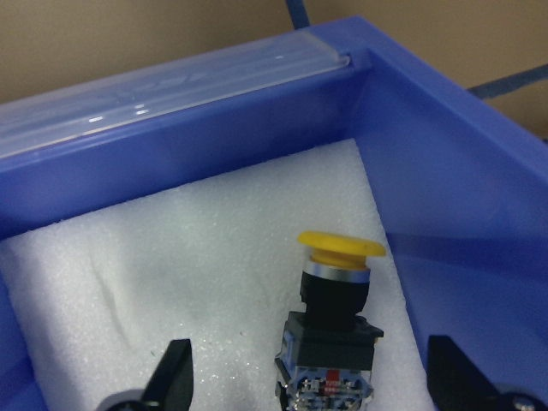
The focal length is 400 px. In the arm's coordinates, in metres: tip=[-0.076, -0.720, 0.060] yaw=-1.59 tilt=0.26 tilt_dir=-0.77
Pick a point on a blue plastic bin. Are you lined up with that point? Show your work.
Blue plastic bin: pixel (459, 175)
Where the gripper would land: (307, 349)
Error right in the picture ≈ 0.043 m
Error up in the picture ≈ 0.065 m
Picture right, in the arm's axes = (cos(yaw), sin(yaw)) = (cos(-1.59), sin(-1.59)) = (-0.019, -1.000)
Picture up, in the arm's axes = (-sin(yaw), cos(yaw)) = (1.000, -0.019)
Move = error right × picture right + error up × picture up = 0.043 × (-0.019, -1.000) + 0.065 × (1.000, -0.019) = (0.064, -0.044) m
Target = tip + move = (-0.076, -0.720) + (0.064, -0.044) = (-0.012, -0.764) m
Length of the move = √(0.064² + (-0.044)²) = 0.078 m
Lined up (within 0.02 m)? 0.078 ≥ 0.02, so no
